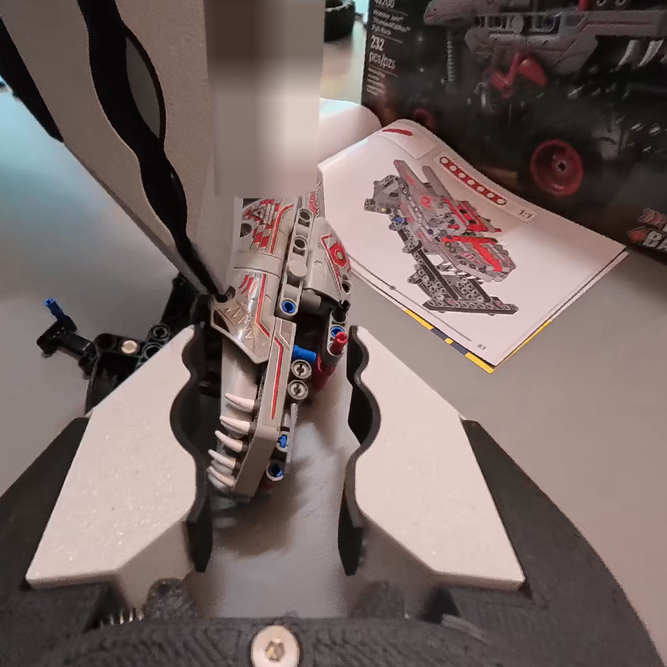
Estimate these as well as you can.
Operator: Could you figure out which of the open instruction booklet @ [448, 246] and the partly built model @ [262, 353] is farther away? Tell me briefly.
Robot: I think the open instruction booklet.
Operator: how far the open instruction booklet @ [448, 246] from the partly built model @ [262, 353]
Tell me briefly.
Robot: Roughly 171 mm.
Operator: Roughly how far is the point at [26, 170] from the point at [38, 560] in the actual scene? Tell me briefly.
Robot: Estimated: 382 mm.
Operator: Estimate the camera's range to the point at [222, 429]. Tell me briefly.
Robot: I'd estimate 168 mm.
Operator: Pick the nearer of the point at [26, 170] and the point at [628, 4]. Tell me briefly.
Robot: It looks like the point at [628, 4] is nearer.
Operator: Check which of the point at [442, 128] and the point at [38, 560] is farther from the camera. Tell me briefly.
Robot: The point at [442, 128], it's more distant.
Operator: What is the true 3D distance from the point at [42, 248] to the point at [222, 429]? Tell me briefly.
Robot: ~206 mm
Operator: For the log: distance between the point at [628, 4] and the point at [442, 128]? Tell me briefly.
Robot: About 112 mm, straight-line.
